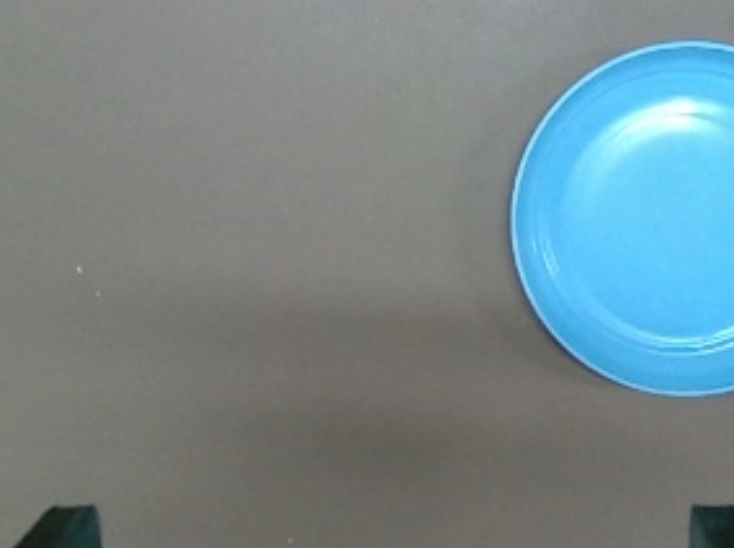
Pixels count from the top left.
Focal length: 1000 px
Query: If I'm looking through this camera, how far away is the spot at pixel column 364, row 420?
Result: ~60 centimetres
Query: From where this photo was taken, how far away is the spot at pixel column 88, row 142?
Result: ~59 centimetres
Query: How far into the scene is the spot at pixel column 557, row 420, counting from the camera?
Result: ~59 centimetres
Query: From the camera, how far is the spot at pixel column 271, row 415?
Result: ~60 centimetres
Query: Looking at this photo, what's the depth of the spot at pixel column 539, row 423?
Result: ~59 centimetres
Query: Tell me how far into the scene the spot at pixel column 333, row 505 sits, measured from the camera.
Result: ~61 centimetres
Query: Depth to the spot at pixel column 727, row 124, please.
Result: ~54 centimetres
